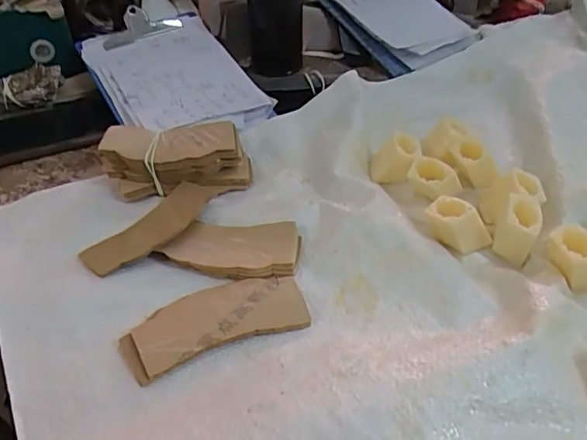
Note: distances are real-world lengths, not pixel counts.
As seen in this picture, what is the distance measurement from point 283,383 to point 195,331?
70mm

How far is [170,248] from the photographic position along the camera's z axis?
39.1 centimetres

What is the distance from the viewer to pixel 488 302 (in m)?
0.351

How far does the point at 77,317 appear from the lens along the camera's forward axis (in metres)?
0.350

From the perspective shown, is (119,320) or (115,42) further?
(115,42)

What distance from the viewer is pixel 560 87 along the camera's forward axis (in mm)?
569

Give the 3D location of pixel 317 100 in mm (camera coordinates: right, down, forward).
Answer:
(25, -124, 536)

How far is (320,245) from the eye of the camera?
1.307 feet

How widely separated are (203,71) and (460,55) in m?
0.330

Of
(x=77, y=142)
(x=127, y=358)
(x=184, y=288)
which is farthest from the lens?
(x=77, y=142)

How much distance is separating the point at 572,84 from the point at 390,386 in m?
0.457

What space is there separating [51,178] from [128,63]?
0.522 feet

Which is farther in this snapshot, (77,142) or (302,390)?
(77,142)

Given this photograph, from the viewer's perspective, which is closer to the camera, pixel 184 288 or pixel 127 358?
pixel 127 358

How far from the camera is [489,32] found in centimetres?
70.5

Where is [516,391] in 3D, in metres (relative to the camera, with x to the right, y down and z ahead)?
(0.122, 0.094, 0.284)

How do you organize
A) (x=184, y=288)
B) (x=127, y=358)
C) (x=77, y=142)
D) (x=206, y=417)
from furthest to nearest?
(x=77, y=142)
(x=184, y=288)
(x=127, y=358)
(x=206, y=417)

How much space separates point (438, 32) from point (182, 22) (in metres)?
0.329

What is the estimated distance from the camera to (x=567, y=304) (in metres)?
0.327

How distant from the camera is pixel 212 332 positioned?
33.3cm

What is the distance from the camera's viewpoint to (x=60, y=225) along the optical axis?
42.3 cm

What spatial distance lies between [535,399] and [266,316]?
0.167 metres

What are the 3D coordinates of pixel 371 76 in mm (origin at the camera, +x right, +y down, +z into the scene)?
(95, -175, 630)
